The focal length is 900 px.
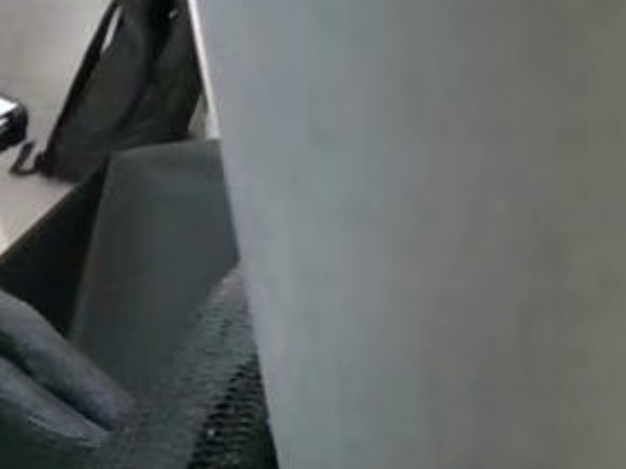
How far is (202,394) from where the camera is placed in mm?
70

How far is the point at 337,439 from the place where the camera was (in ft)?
0.184

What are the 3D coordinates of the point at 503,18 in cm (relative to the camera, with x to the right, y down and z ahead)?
(0.9, -1.0, 4.1)

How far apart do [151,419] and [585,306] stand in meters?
0.035

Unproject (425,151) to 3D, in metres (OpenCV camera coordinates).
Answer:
(0.006, -0.004, 0.047)

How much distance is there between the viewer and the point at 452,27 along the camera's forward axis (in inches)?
1.67

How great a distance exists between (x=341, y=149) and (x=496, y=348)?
15 mm

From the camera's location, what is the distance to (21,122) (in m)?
0.223

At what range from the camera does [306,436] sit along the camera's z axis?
0.057m

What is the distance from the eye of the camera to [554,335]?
0.167 ft

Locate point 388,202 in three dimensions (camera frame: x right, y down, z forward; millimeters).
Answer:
(4, -2, 49)

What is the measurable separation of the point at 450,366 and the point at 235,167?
0.72 inches

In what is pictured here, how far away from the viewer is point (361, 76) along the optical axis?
46 mm

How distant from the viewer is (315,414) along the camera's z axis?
0.057 meters

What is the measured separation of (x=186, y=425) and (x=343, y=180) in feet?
0.088

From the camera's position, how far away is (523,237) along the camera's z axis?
4.8 cm
